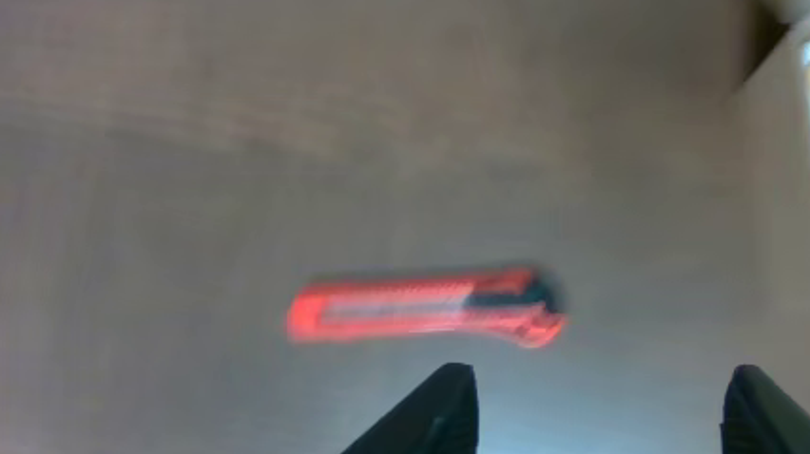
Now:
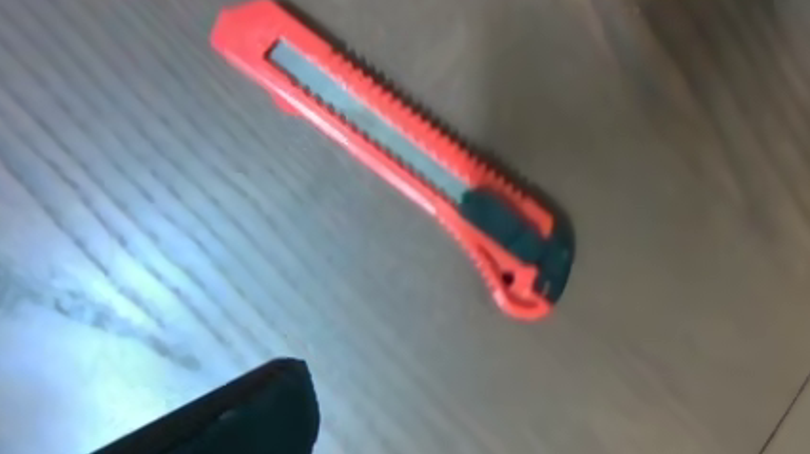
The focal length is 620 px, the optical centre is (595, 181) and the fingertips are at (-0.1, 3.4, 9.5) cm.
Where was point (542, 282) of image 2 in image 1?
[550, 305]
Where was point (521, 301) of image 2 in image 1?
[543, 328]
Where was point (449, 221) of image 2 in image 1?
[466, 327]
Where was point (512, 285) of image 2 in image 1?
[528, 330]
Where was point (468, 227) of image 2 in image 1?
[480, 318]
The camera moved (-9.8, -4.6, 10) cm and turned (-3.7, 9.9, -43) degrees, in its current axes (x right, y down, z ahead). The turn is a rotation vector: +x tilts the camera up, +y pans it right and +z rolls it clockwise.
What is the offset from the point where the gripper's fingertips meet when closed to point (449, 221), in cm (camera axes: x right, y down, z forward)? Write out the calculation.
In image 1: (466, 327)
Lens distortion: small
Corrected for the turn = (466, 327) rotated by (3.7, -9.9, 43) degrees = (304, 123)
Disparity in x = 304 - 449 = -145 px
Pixels from centre = 304 - 595 = -291 px
Depth = (focal length * move right - pixels from centre * move ahead) / disparity = (620 * (-9.8) - (-291) * 10) / (-145) = (-6076 - (-2910)) / (-145) = -3166 / (-145) = 21.8 cm
Right of the camera = (x - centre x) * depth / focal length = (449 - 595) * 21.8 / 620 = -5.1 cm
Down from the camera = (y - centre y) * depth / focal length = (221 - 181) * 21.8 / 620 = 1.4 cm
From the fingertips = (right, down, depth) - fingertips = (-5.1, 1.4, 21.8) - (-0.1, 3.4, 9.5) = (-5.0, -2.0, 12.3) cm
Between the fingers? no
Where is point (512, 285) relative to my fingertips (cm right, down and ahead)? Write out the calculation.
In image 1: (528, 330)
Lens distortion: small
Corrected for the turn = (528, 330) rotated by (3.7, -9.9, 43) degrees = (354, 170)
Disparity in x = 354 - 512 = -158 px
Pixels from centre = 354 - 595 = -241 px
Depth = (focal length * move right - pixels from centre * move ahead) / disparity = (620 * (-9.8) - (-241) * 10) / (-158) = (-6076 - (-2410)) / (-158) = -3666 / (-158) = 23.2 cm
Right of the camera = (x - centre x) * depth / focal length = (512 - 595) * 23.2 / 620 = -3.1 cm
Down from the camera = (y - centre y) * depth / focal length = (285 - 181) * 23.2 / 620 = 3.9 cm
From the fingertips = (right, down, depth) - fingertips = (-3.1, 3.9, 23.2) - (-0.1, 3.4, 9.5) = (-3.0, 0.5, 13.7) cm
Between the fingers? no
